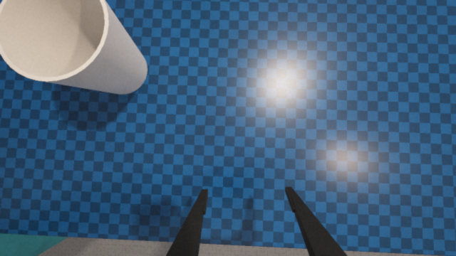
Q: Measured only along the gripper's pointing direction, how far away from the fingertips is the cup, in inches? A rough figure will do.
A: 4 inches.
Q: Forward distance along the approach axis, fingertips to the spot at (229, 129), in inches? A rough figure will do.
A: 4 inches.
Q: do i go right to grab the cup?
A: No.
